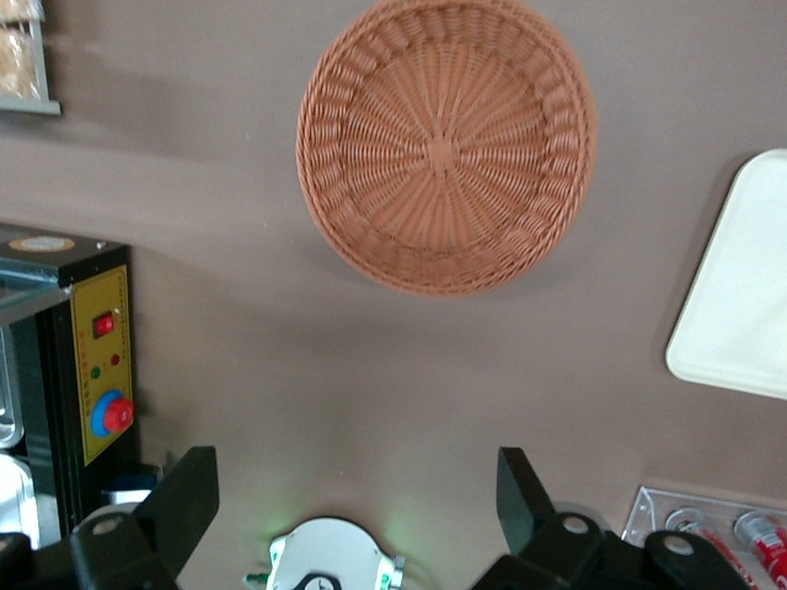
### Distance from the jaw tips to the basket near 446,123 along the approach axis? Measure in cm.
Close to 37.0 cm.

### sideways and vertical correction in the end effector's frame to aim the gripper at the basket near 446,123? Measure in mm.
In the gripper's own frame, pointing the fingers straight at the basket near 446,123 calls for a shift of 67 mm right and 180 mm up.

